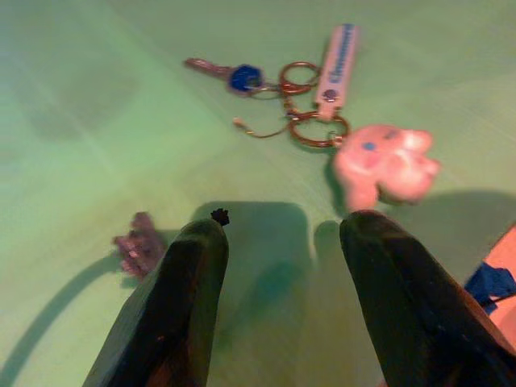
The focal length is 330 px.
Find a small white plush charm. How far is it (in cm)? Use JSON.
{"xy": [389, 163], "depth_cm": 12.8}
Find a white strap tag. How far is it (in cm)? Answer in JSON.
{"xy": [336, 63], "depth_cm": 17.2}
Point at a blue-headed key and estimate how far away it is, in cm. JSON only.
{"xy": [234, 76], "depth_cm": 17.4}
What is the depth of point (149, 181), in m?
0.154
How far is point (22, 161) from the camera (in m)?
0.160
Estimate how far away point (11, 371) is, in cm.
11.6
